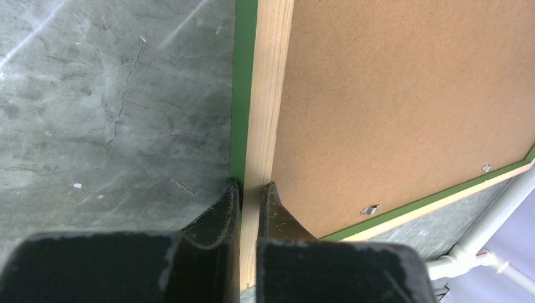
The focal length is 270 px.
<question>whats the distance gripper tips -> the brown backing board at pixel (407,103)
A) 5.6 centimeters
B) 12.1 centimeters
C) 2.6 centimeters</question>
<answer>B)</answer>
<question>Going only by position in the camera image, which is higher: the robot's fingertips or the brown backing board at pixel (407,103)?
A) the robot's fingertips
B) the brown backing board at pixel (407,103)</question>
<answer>B)</answer>
